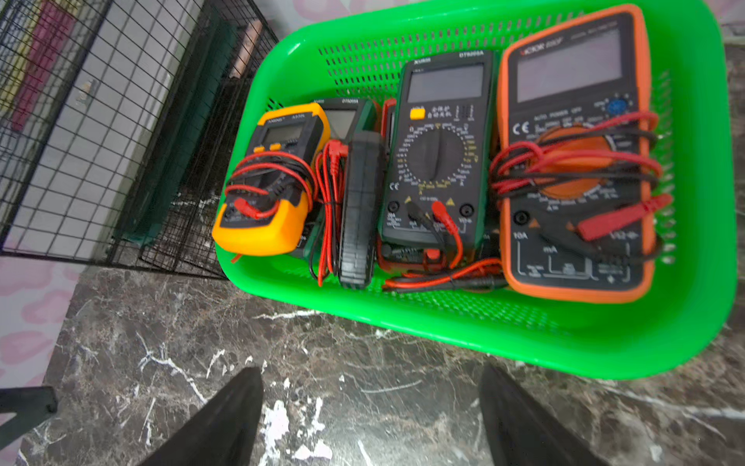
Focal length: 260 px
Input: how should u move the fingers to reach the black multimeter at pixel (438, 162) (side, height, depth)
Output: 2.1 in to the right, 1.7 in up and 5.8 in forward to reach the black multimeter at pixel (438, 162).
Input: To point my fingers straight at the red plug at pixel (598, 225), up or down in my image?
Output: Move the hand up.
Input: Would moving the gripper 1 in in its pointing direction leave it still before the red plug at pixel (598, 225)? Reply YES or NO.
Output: YES.
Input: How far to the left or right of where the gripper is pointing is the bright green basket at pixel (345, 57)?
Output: My estimate is 1.1 in to the left.
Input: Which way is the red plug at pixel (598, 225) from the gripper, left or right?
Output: Right.
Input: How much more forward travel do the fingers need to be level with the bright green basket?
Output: 10.9 in or so.
